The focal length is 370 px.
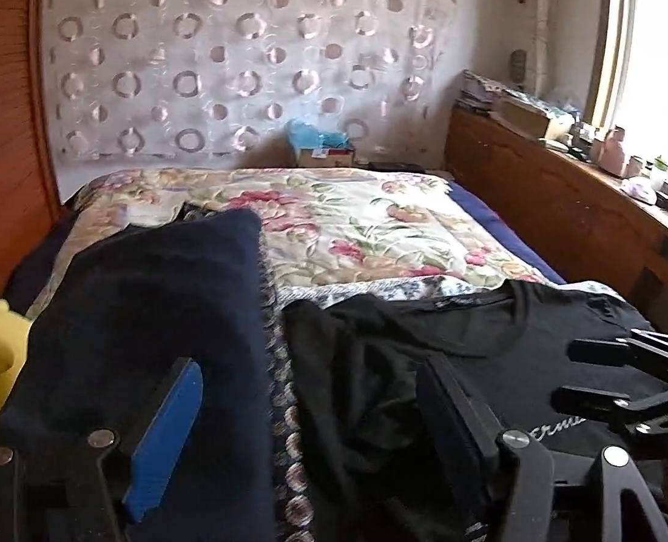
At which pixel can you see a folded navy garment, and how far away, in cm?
(159, 348), 19.3 cm

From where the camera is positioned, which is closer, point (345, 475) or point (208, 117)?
point (345, 475)

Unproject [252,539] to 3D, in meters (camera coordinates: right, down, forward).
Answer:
(-0.031, 0.108, 0.121)

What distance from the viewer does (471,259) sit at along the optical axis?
1.045 metres

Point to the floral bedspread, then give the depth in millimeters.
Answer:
(348,227), 1107 millimeters

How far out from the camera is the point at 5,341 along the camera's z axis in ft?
1.021

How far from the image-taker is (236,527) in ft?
0.400

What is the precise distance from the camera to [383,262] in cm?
95.5

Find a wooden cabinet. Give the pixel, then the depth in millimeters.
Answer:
(590,202), 1366 millimeters

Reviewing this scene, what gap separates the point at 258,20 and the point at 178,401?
6.521ft

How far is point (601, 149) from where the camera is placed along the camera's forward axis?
57.58 inches

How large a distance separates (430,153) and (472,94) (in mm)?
476

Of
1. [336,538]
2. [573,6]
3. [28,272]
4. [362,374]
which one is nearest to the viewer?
[336,538]

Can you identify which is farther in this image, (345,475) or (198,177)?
(198,177)

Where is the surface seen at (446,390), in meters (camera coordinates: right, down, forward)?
(0.029, 0.030, 0.091)

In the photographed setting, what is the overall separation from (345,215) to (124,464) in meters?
1.129

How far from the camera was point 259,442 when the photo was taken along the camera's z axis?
0.159 m

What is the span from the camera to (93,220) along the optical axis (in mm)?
894

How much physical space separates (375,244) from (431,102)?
149.6 centimetres

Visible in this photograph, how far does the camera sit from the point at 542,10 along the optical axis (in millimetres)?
1559
